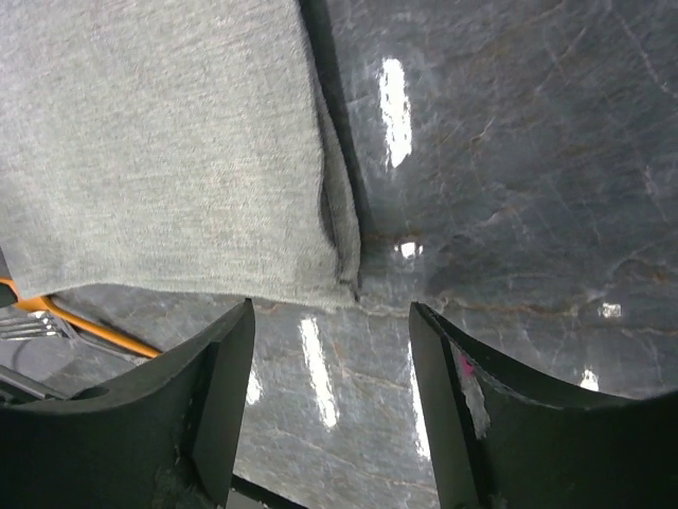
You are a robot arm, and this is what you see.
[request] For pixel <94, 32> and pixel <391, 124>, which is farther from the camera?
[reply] pixel <94, 32>
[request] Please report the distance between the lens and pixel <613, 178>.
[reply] roughly 10.9 cm
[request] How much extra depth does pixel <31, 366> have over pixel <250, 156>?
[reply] roughly 27.7 cm
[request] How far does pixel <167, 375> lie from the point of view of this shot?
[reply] roughly 8.4 cm
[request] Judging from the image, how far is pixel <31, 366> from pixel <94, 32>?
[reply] roughly 40.8 cm
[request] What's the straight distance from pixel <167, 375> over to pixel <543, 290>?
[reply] roughly 11.2 cm
